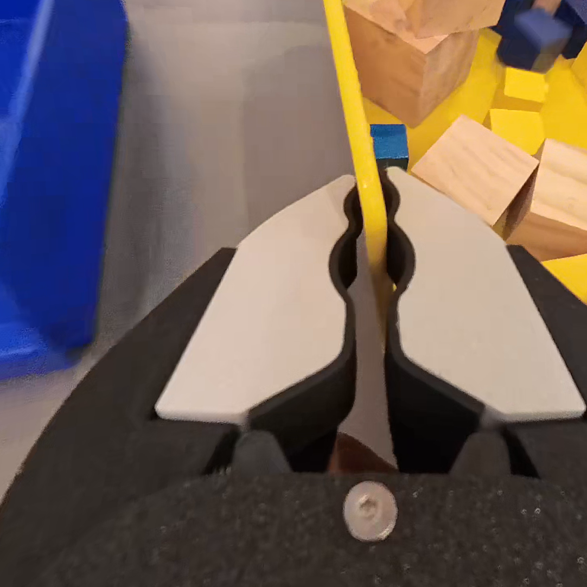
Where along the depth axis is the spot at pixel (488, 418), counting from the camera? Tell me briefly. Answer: That's 6.3 cm.
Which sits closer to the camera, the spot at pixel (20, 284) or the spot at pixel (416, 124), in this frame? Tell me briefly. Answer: It looks like the spot at pixel (20, 284) is nearer.
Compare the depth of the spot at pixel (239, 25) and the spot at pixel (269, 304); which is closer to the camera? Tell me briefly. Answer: I'd say the spot at pixel (269, 304).
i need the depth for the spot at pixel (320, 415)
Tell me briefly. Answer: It's about 7.7 cm away.
